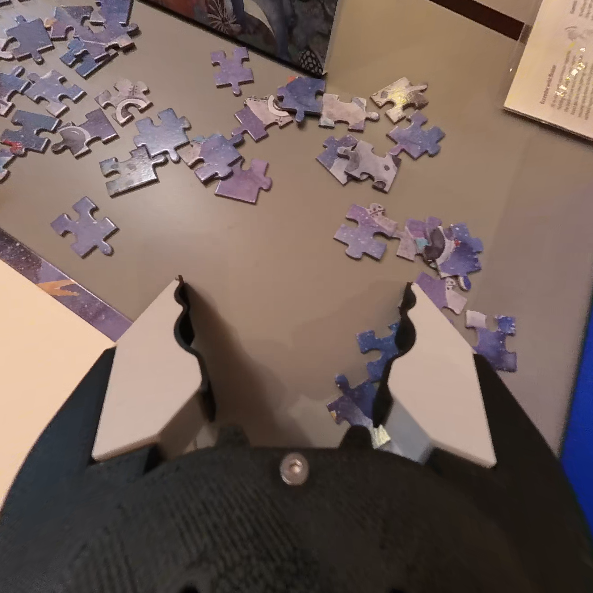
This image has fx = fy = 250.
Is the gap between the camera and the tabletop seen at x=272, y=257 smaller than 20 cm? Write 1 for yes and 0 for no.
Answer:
1
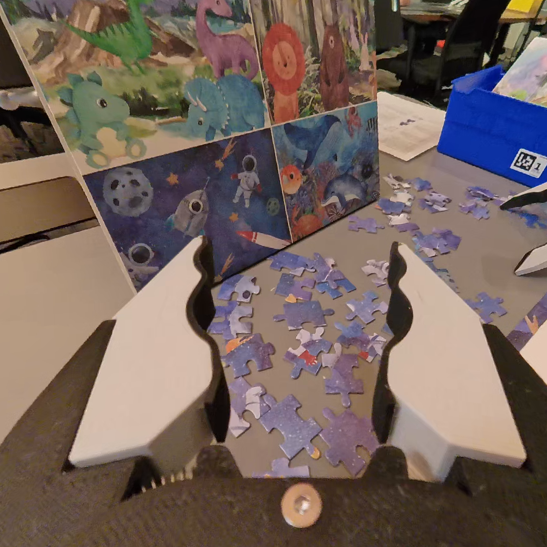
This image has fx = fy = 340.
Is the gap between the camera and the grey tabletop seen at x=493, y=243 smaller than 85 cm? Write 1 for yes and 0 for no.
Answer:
1
